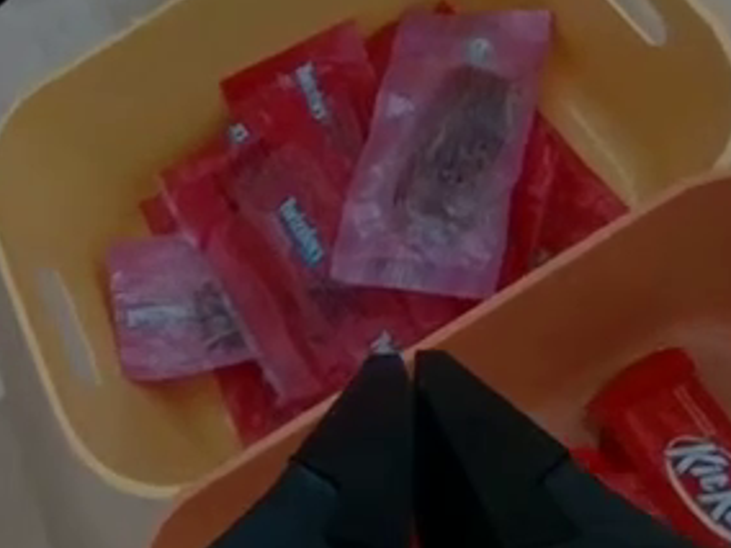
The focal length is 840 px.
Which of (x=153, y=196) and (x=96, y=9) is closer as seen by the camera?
(x=153, y=196)

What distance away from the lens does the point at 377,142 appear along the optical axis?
0.919 ft

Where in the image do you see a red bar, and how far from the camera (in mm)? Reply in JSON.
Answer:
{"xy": [691, 456], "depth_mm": 246}

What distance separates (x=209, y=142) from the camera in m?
0.300

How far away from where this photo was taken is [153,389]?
0.269 m

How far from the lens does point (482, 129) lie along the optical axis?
0.277 m

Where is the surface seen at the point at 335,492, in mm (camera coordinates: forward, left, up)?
(68, 3, -18)

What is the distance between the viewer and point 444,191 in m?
0.272

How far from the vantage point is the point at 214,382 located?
0.928 ft

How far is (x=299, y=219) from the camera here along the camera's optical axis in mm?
282

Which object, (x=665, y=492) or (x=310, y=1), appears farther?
(x=310, y=1)

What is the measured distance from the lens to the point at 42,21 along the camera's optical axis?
382mm

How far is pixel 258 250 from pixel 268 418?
2.21 inches

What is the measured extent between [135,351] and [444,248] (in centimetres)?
10.6

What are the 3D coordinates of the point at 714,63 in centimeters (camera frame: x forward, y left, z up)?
(23.4, -9.6, 5.8)

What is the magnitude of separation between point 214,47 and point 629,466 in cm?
18.7

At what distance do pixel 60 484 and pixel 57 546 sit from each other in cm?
2.2

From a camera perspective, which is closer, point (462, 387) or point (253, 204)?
point (462, 387)
